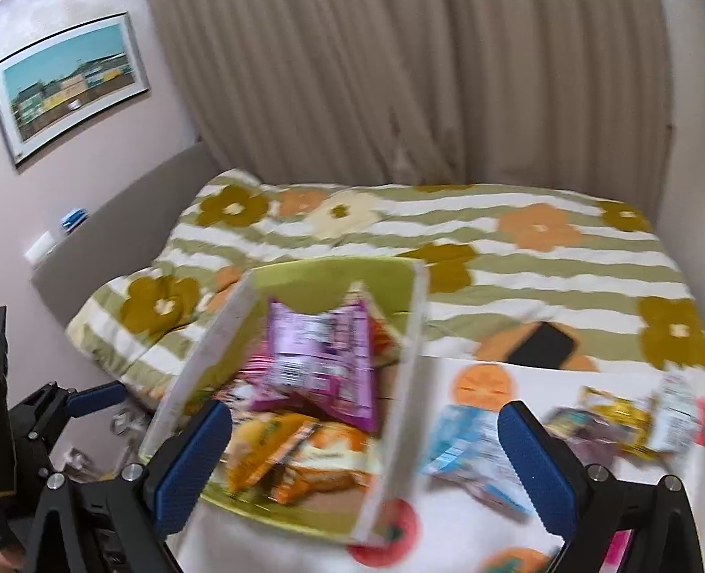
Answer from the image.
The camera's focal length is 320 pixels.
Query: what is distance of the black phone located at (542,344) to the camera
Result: 585 mm, roughly.
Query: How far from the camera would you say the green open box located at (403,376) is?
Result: 254 mm or so.
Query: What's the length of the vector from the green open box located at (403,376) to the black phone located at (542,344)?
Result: ~496 mm
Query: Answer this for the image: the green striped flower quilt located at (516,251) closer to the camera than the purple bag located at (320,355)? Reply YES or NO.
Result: NO
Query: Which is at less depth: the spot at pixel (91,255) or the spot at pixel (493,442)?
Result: The spot at pixel (493,442), by the look of it.
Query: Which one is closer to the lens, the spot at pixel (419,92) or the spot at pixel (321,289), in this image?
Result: Pretty sure it's the spot at pixel (321,289).
